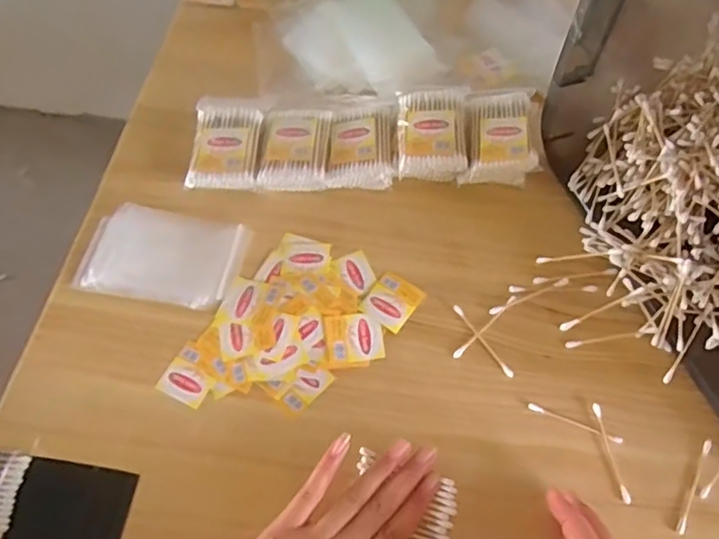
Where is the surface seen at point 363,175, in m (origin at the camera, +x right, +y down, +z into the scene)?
(0.005, -0.080, 0.517)

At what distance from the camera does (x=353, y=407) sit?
0.458 m

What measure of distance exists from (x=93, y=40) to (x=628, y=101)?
1.284m

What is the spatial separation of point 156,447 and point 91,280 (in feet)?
0.489

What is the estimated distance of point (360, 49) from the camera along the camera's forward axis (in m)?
0.582

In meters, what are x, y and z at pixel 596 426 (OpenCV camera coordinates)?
(0.176, 0.116, 0.424)

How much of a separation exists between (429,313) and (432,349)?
0.031 m

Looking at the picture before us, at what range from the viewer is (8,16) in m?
1.406

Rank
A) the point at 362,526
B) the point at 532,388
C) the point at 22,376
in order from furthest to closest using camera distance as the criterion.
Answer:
the point at 22,376 → the point at 532,388 → the point at 362,526

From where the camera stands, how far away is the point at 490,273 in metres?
0.494

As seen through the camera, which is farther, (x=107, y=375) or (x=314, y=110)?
(x=314, y=110)

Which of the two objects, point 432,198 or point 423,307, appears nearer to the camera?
point 423,307

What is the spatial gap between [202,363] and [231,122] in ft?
0.690

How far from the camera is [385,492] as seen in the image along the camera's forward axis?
0.396 metres

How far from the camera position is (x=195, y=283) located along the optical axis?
508mm

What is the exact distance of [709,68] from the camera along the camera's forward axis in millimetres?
480

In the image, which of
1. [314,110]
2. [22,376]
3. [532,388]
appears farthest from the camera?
[314,110]

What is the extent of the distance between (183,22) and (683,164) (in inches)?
19.80

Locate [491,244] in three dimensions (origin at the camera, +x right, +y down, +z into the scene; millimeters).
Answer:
(114, -22, 506)

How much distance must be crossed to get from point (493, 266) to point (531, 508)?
0.194 metres

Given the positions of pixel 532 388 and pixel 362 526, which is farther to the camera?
pixel 532 388

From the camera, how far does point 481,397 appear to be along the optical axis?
450mm

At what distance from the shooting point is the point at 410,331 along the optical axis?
477mm
